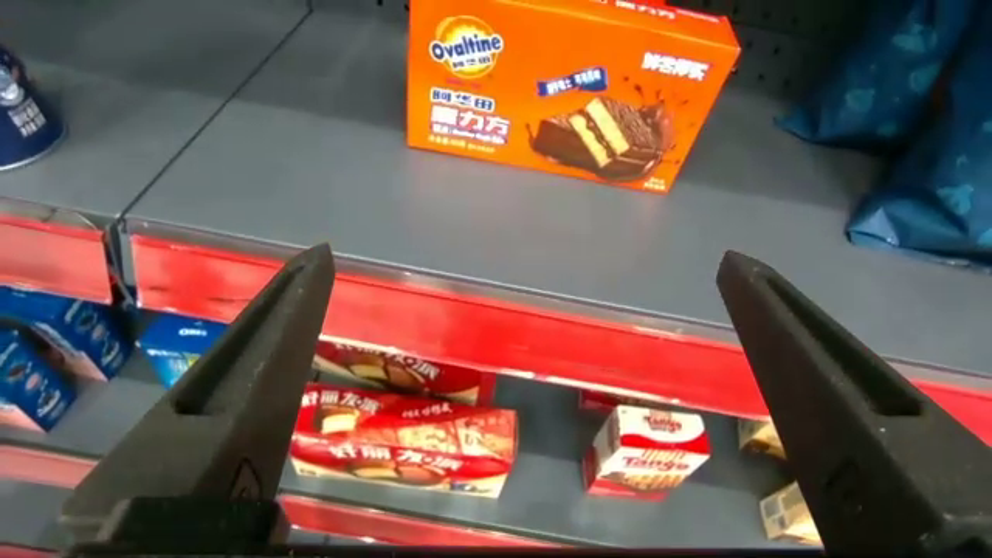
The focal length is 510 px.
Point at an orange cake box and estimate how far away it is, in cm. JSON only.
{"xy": [566, 93], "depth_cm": 29.5}
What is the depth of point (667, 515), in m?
0.611
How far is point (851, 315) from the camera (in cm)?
28.7
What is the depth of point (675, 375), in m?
0.276
